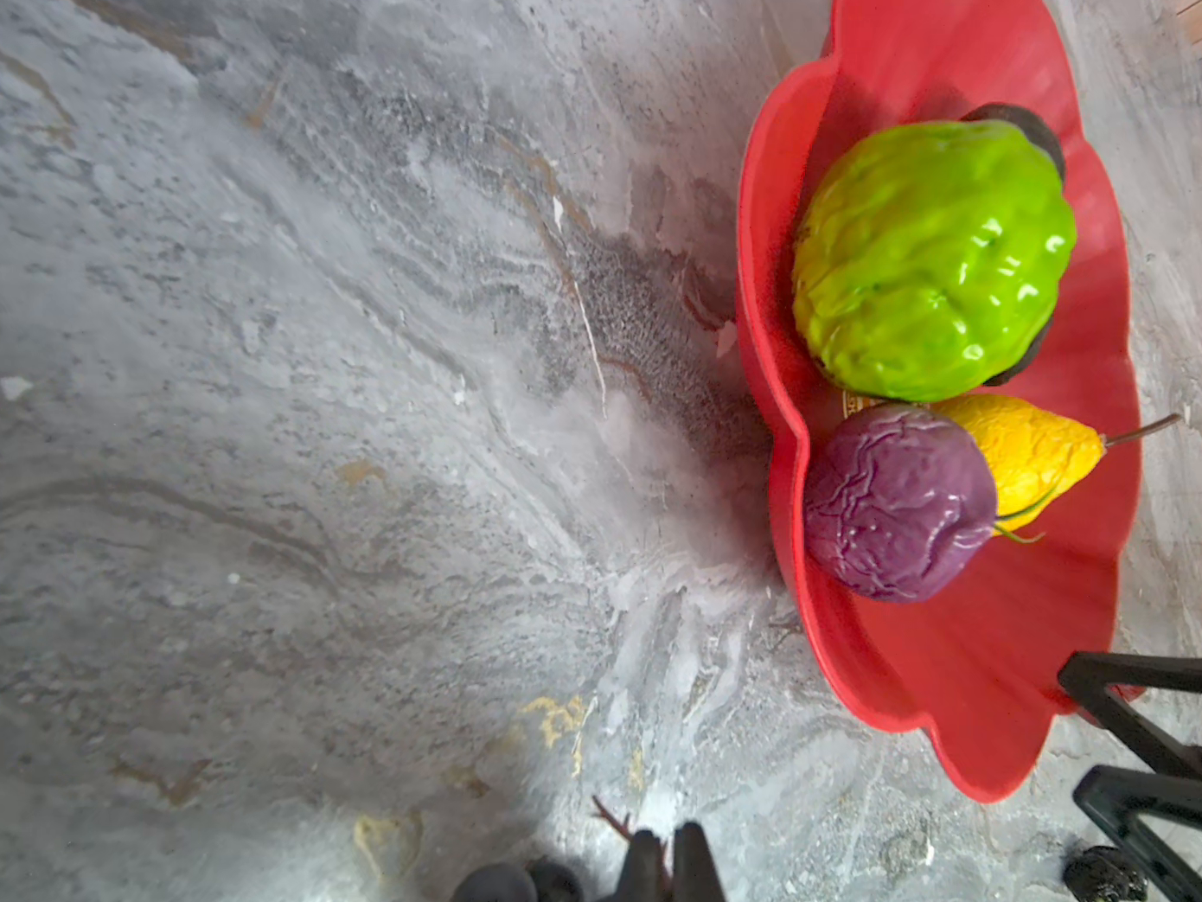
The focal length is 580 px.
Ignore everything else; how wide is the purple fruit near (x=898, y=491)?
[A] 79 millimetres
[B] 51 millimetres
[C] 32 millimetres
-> B
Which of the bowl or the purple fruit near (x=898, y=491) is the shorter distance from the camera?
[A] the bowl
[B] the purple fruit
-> B
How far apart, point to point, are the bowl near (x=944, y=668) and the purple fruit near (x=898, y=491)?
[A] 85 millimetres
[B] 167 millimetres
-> A
